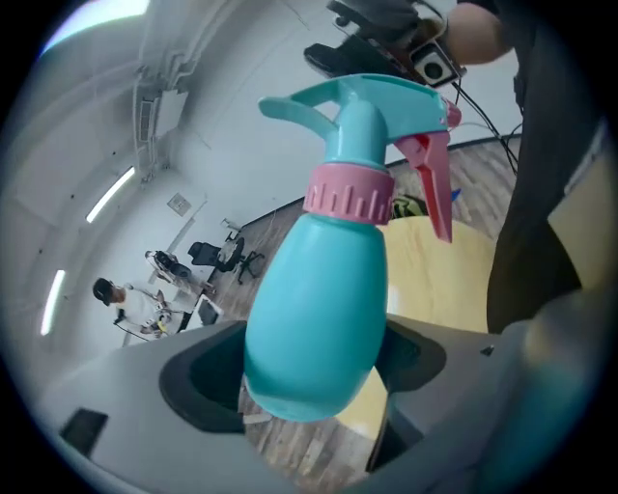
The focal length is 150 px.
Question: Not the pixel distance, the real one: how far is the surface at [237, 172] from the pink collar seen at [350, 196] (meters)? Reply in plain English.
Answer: It's about 3.72 m.

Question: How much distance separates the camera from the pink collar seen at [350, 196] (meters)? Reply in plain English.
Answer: It's roughly 0.10 m from the lens.

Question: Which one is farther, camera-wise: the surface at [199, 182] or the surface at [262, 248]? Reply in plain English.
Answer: That's the surface at [199, 182].

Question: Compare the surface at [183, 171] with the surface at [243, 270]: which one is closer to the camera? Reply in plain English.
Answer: The surface at [243, 270] is closer to the camera.

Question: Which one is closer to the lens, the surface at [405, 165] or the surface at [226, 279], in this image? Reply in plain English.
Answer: The surface at [405, 165] is closer to the camera.

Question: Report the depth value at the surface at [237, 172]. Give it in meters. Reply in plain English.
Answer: 2.99 m or so.

